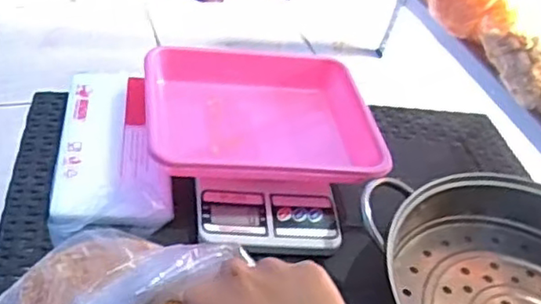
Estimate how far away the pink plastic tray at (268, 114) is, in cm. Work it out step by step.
Opposite edges: (145, 110), (375, 120)
True size ≈ 22.7 cm
Size in pixels = sqrt((375 - 145)^2 + (120 - 110)^2) = 230 px
Focal length ≈ 630 px
Distance from the camera = focal length * true size / size in pixels = 630 * 22.7 / 230 = 62.2 cm
